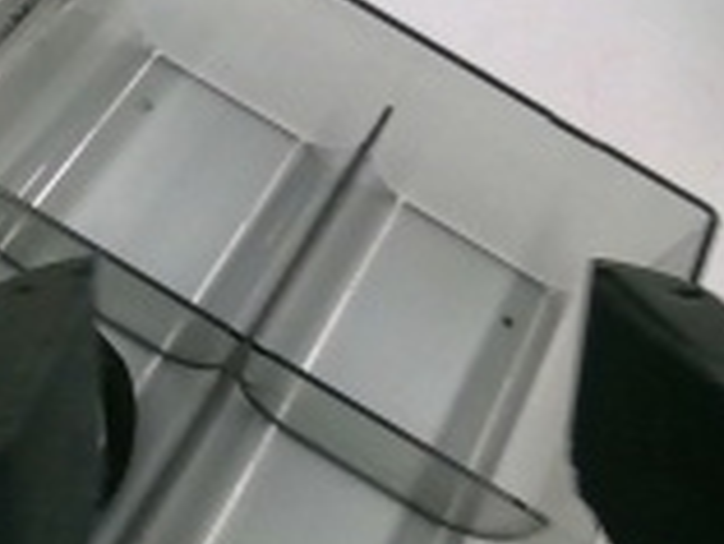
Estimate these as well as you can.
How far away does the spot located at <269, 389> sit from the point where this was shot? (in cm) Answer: Depth: 17.9cm.
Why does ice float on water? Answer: Ice floats because it is less dense than liquid water.
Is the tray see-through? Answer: Yes
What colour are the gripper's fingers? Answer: Black
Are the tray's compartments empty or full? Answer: The compartments in view look empty.
